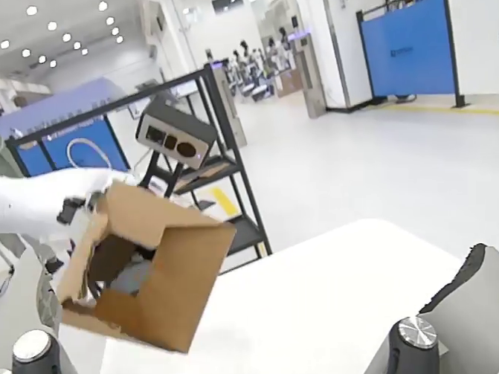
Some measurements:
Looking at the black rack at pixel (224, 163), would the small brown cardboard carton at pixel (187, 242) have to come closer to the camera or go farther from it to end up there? farther
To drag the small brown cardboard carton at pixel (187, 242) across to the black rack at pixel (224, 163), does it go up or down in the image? up
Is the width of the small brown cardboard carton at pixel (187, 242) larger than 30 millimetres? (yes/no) yes
